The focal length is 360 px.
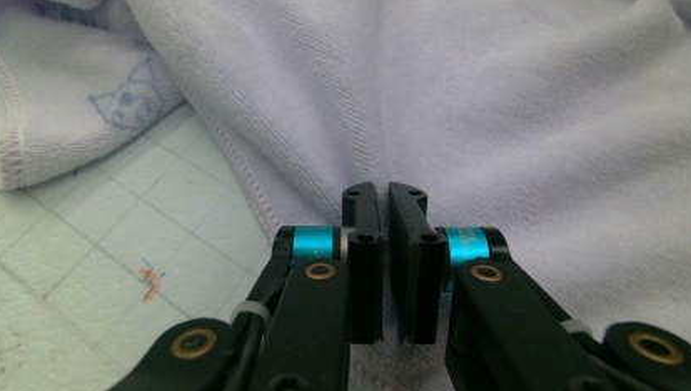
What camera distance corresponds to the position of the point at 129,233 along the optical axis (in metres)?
0.118

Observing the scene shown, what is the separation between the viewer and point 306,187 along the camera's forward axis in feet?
0.328

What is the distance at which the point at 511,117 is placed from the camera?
121 mm

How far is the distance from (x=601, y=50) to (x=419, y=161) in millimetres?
89

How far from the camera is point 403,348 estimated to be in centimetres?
8.4

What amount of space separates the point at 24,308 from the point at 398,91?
0.138 metres

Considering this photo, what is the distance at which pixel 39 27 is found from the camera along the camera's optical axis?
0.152 meters

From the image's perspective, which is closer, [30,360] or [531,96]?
[30,360]

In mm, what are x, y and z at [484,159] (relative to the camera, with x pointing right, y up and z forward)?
(43, 11, 111)

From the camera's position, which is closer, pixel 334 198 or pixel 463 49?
pixel 334 198

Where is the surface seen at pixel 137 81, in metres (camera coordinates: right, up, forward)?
(-0.081, 0.045, 0.141)

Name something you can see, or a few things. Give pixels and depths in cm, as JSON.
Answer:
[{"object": "small cat drawing", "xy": [131, 101], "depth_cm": 13.7}]

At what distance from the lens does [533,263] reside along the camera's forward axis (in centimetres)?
9.4

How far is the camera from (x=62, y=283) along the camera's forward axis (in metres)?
0.111

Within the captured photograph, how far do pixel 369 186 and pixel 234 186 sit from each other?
2.07 inches

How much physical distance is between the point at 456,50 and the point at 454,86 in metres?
0.022

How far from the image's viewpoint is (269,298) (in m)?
0.069

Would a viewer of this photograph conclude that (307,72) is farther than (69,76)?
No
